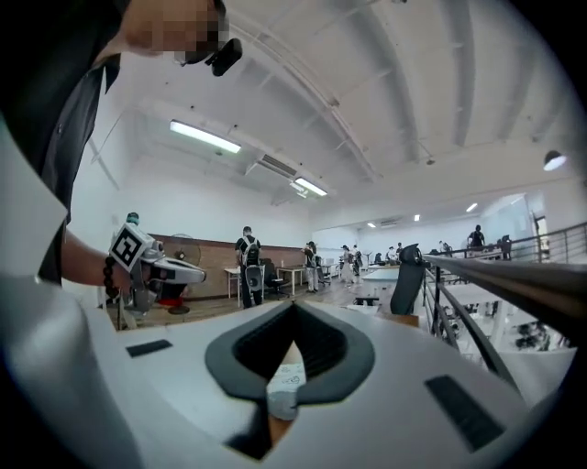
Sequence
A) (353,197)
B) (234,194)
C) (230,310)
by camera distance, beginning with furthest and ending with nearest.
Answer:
(353,197), (234,194), (230,310)

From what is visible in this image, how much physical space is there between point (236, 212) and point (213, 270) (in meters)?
1.61

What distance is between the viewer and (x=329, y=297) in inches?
132.92

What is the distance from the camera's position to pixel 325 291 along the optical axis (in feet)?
12.89

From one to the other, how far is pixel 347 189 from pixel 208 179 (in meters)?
4.20

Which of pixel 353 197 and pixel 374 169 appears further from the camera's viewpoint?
pixel 353 197

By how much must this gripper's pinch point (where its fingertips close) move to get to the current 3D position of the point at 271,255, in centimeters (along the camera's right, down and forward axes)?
(-66.1, 72.6, 396.0)

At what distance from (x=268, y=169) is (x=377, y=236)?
4.82m

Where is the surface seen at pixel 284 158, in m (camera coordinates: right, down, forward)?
(-0.197, -1.685, 3.022)

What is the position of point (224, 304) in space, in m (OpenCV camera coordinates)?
(-1.528, 1.674, 2.639)

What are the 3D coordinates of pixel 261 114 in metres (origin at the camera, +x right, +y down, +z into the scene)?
(-0.559, -2.049, 2.007)

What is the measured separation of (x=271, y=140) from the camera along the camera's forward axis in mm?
2594

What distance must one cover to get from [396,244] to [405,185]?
7.888ft

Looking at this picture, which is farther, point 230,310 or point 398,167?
point 398,167

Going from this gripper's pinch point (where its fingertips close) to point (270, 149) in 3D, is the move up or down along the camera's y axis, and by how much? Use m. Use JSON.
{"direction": "up", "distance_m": 1.797}

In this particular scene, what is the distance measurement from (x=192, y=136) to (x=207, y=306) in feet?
10.48

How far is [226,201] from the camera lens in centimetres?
332.3

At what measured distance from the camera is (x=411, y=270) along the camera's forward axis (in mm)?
886

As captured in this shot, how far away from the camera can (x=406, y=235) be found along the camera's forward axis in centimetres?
426.5

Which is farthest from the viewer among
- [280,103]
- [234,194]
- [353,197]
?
[353,197]

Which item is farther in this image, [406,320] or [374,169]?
[374,169]

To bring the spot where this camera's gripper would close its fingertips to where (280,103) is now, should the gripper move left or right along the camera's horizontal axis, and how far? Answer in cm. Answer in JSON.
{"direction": "left", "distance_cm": 21.0}

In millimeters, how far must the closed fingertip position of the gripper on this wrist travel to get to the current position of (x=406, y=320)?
812

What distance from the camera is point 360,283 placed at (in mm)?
4756

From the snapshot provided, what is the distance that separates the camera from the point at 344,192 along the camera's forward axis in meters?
4.49

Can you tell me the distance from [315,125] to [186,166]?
3025 millimetres

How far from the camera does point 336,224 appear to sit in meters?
4.65
